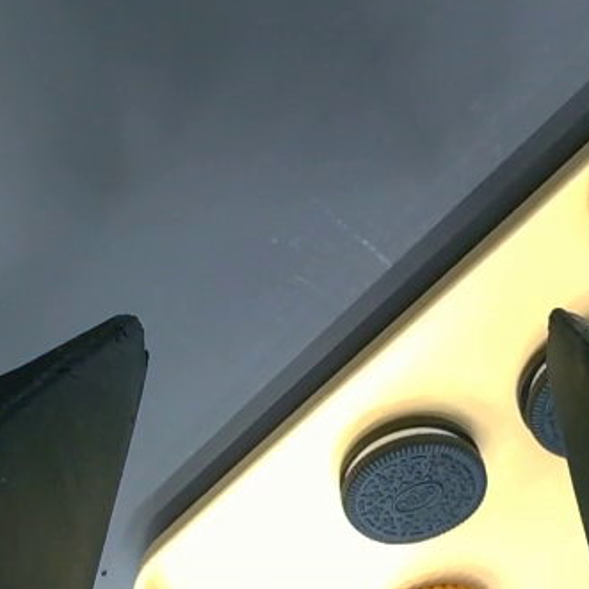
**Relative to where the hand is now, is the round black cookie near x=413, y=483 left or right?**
Right.

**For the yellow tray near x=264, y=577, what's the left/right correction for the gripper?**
Left by 2.6 centimeters.

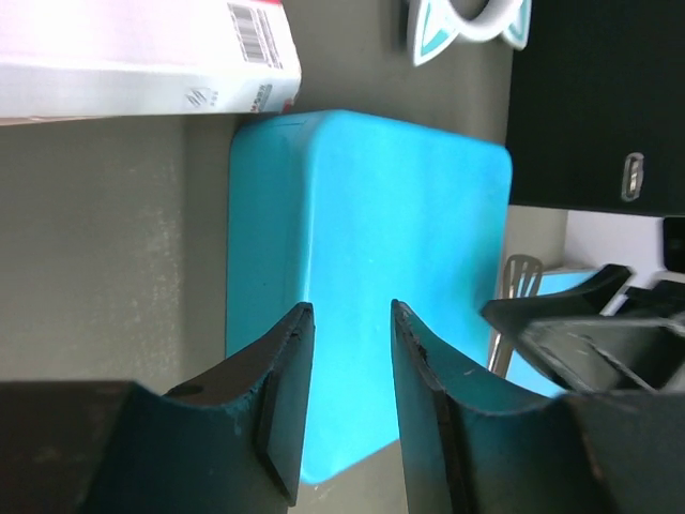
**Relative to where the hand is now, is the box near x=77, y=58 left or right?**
Left.

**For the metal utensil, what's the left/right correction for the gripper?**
Right by 19.7 centimeters.

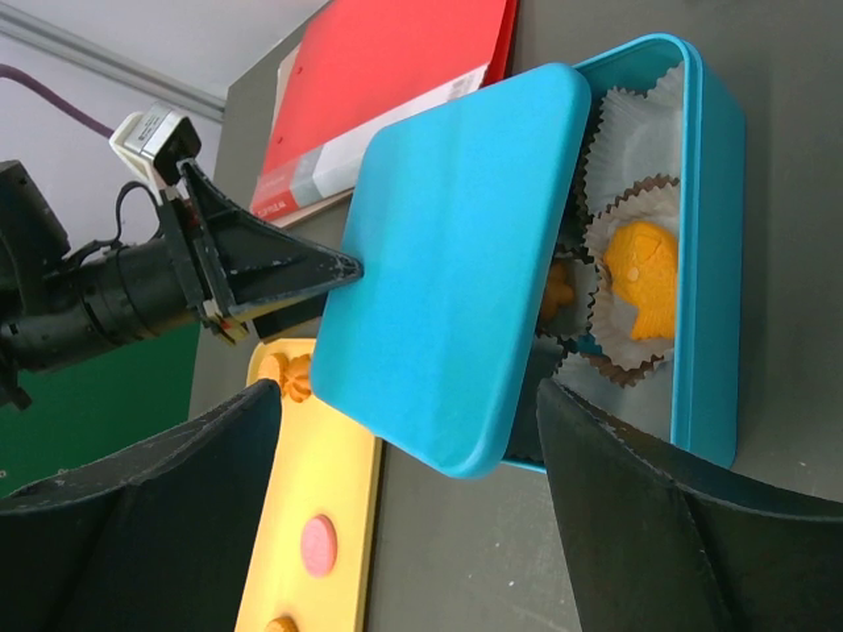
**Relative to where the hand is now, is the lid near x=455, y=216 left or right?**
Right.

